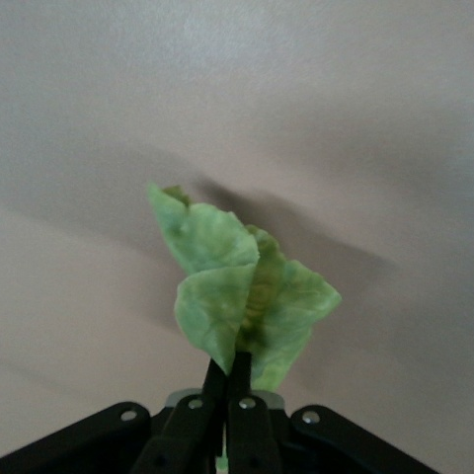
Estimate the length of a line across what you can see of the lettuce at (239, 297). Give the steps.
Physical span ≈ 7.7 cm
Opposite edges: (162, 234), (302, 348)
Apparent span = √((302 - 162)² + (348 - 234)²) = 181 px
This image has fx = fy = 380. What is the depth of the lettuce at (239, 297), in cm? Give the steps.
Depth = focal length · physical span / apparent span = 380 · 7.7 / 181 = 16.2 cm
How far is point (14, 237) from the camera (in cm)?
25.4
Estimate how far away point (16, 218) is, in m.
0.249
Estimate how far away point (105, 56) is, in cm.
20.1
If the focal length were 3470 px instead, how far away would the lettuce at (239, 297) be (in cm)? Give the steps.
Depth = focal length · physical span / apparent span = 3470 · 7.7 / 181 = 147.6 cm
